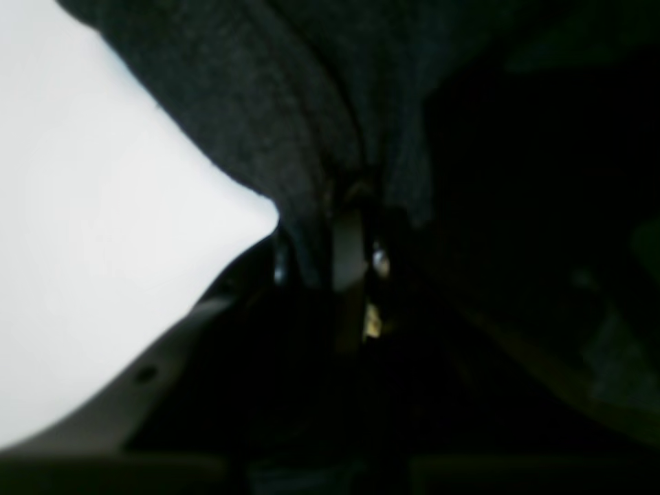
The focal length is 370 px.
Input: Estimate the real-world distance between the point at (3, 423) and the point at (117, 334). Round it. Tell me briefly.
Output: Approximately 9 cm.
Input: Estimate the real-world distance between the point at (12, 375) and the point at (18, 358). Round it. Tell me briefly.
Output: Approximately 1 cm.
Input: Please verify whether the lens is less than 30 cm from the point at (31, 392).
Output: yes
